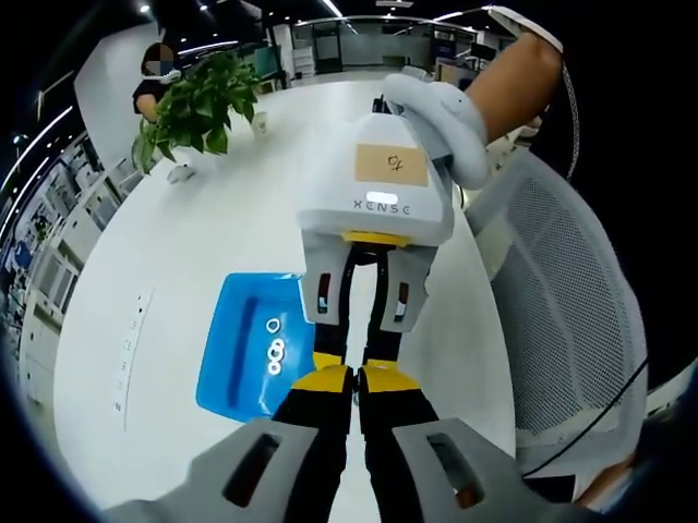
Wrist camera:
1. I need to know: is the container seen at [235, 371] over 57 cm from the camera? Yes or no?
no
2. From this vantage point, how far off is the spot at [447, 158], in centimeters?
8.2 cm
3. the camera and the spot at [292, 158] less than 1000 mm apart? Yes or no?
yes
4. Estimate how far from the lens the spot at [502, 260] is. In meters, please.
0.331 m
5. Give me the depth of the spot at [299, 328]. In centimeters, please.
26.5 cm
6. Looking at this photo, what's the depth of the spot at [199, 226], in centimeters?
40.0 cm
